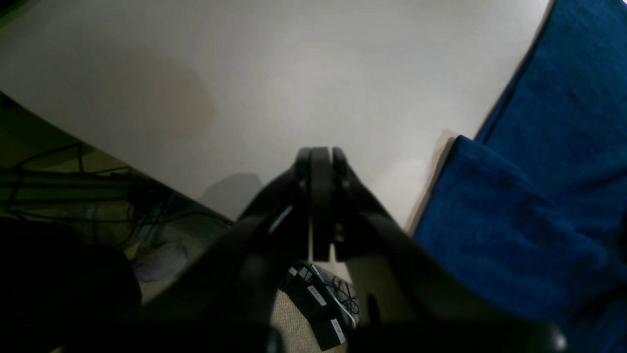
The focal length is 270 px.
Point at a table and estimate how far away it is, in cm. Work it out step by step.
Pixel: (294, 74)
Endpoints: (35, 113), (487, 113)
Span in the image = 487 − 35 = 452 px
Real span ≈ 31.3 cm
Distance = focal length × real span ÷ span in the image = 270 × 31.3 ÷ 452 = 18.7 cm
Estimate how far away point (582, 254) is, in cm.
18.4
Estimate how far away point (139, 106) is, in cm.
18.1
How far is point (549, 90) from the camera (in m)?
0.19
